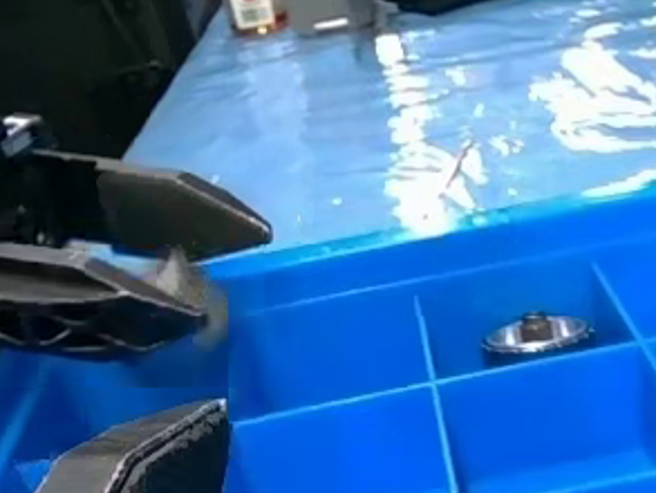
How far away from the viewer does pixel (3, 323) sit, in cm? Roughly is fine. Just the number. 22
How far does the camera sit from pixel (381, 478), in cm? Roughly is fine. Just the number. 22
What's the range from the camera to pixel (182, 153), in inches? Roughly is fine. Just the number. 23
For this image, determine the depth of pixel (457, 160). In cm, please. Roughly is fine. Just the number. 48
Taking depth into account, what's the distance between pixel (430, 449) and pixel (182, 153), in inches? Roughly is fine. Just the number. 16
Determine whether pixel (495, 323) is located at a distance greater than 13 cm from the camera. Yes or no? yes
